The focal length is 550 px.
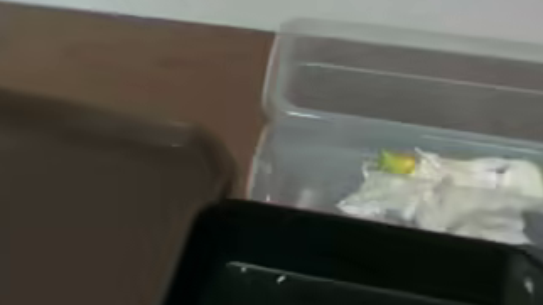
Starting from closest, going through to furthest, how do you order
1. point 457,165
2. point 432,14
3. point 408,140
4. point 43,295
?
point 43,295, point 457,165, point 408,140, point 432,14

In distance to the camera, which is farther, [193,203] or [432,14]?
[432,14]

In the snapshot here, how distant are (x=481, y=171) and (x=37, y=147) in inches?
12.15

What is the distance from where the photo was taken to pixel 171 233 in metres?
0.340

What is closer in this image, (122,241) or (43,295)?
(43,295)

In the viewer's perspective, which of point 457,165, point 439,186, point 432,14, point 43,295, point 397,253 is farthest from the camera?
point 432,14

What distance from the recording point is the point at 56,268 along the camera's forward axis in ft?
1.004

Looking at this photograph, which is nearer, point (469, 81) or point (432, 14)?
point (469, 81)

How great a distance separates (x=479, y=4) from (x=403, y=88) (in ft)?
0.819

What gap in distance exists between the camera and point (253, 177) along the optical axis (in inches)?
15.07

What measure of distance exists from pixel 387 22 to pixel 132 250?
1.311 ft

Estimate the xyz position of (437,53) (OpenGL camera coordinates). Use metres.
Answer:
(0.113, 0.069, -0.382)

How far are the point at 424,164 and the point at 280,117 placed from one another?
105 millimetres

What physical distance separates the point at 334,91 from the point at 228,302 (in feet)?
0.555

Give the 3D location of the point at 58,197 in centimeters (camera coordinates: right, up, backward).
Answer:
(-14.0, -3.0, -35.2)

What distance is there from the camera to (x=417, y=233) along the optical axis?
1.014ft

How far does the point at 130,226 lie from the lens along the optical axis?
13.36 inches

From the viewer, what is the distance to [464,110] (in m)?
0.402

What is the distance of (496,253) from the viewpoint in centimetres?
31.0

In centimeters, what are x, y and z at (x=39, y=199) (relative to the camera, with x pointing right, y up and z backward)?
(-15.1, -3.1, -34.9)

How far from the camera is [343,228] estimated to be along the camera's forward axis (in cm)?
31.2

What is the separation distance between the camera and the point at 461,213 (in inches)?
13.07

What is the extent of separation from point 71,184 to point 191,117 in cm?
12.3
